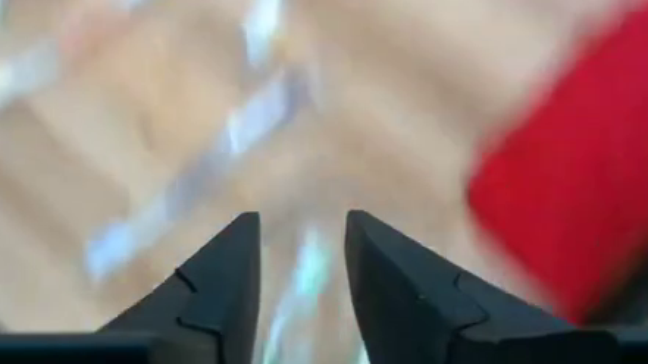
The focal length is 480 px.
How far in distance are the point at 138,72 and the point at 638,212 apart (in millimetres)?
305

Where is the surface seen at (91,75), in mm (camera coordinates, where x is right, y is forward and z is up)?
(-154, 298, 71)

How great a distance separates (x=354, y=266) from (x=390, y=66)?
0.211 metres

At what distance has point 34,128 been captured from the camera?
30.4 centimetres

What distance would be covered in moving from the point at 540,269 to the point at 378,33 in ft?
0.541

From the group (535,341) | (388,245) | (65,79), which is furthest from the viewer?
(65,79)

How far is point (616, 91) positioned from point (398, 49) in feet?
0.394

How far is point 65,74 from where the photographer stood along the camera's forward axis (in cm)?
29.9

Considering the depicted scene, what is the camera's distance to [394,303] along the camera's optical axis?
8.0cm

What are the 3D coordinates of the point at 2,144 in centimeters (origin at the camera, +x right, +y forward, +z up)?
(-22.4, 30.6, 2.5)

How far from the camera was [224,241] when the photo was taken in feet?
0.287

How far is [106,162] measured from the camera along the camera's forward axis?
303 mm

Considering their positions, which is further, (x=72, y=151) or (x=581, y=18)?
(x=72, y=151)

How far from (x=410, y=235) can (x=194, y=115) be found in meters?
0.153

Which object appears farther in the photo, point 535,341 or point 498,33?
point 498,33

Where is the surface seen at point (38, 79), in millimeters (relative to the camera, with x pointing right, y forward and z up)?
(-194, 300, 69)

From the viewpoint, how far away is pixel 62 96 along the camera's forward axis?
301 millimetres

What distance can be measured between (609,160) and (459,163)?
79 millimetres

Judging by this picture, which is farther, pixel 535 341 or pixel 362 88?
pixel 362 88

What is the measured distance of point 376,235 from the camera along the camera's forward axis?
0.093 metres

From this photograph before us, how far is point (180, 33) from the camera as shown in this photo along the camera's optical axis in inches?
11.56

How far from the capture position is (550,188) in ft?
0.936

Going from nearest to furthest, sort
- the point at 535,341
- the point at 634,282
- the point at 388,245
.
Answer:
the point at 535,341 < the point at 388,245 < the point at 634,282
